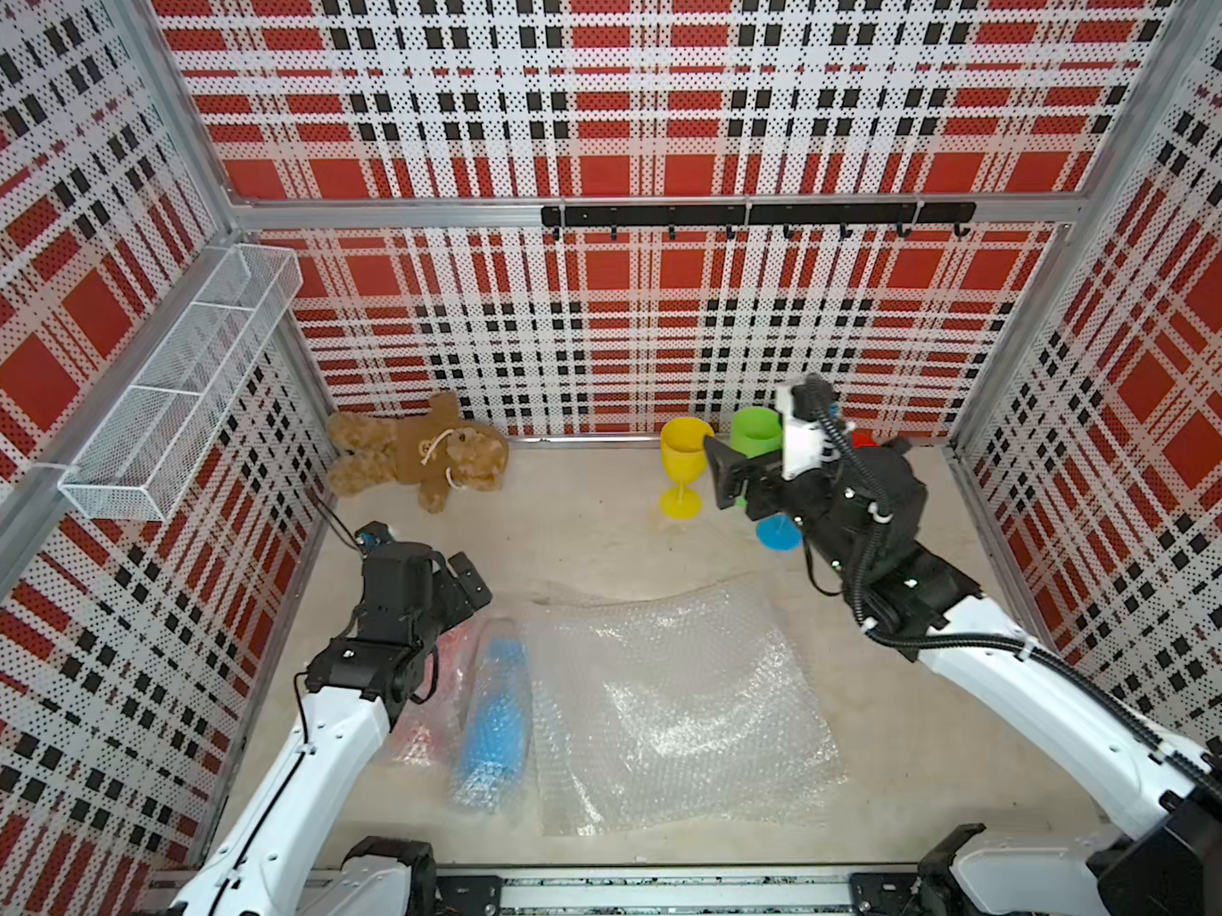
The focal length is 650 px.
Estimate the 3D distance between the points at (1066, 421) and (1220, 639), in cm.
37.5
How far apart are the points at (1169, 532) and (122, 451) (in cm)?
121.2
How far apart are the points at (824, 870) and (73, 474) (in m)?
0.915
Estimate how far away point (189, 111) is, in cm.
81.0
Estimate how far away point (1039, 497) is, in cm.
105.2
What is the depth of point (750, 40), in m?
0.768
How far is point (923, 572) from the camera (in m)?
0.553
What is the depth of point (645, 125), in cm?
84.2
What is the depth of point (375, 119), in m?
0.833
